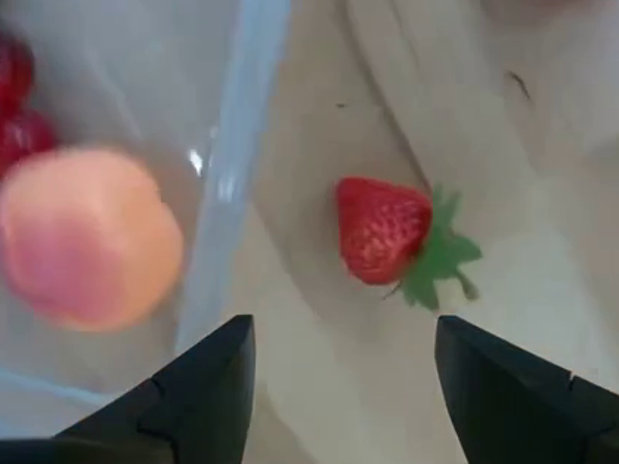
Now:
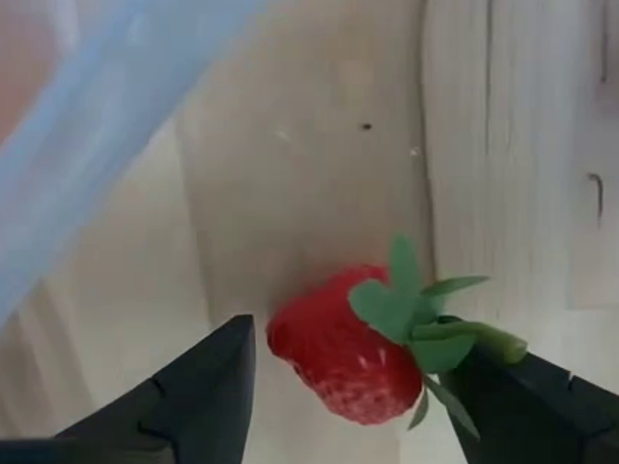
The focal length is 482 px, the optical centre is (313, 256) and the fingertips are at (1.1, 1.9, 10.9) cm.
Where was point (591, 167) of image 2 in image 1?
[508, 66]
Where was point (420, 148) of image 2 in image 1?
[381, 105]
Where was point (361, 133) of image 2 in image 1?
[339, 110]
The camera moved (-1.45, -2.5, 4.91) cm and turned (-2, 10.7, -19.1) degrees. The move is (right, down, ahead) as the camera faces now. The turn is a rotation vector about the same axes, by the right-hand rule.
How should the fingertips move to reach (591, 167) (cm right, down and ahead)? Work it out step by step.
Match in image 1: (508, 66)
Lens distortion: small
With the camera's turn undone = (508, 66) rotated by (2, -10.7, 19.1) degrees = (463, 116)
Shift in x = 463 - 591 = -128 px
Pixels from centre = 463 - 313 = 150 px
Depth = (focal length · move right - pixels from centre · move ahead) / shift = (482 · (-1.45) - 150 · 4.91) / (-128) = (-698.9 - 736.5) / (-128) = -1435.4 / (-128) = 11.2 cm
Right of the camera = (x - centre x) · depth / focal length = (591 - 313) · 11.2 / 482 = 6.5 cm
Down from the camera = (y - centre y) · depth / focal length = (167 - 256) · 11.2 / 482 = -2.1 cm
Offset = (right, down, depth) - fingertips = (6.5, -2.1, 11.2) - (1.1, 1.9, 10.9) = (5.4, -4.0, 0.3) cm
Would closing now pinch that exact spot? no
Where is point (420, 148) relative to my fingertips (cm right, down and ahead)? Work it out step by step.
Match in image 1: (381, 105)
Lens distortion: small
With the camera's turn undone = (381, 105) rotated by (2, -10.7, 19.1) degrees = (340, 105)
Shift in x = 340 - 420 = -80 px
Pixels from centre = 340 - 313 = 27 px
Depth = (focal length · move right - pixels from centre · move ahead) / shift = (482 · (-1.45) - 27 · 4.91) / (-80) = (-698.9 - 132.57) / (-80) = -831.47 / (-80) = 10.4 cm
Right of the camera = (x - centre x) · depth / focal length = (420 - 313) · 10.4 / 482 = 2.3 cm
Down from the camera = (y - centre y) · depth / focal length = (148 - 256) · 10.4 / 482 = -2.3 cm
Offset = (right, down, depth) - fingertips = (2.3, -2.3, 10.4) - (1.1, 1.9, 10.9) = (1.2, -4.2, -0.5) cm
Would closing now pinch that exact spot? no
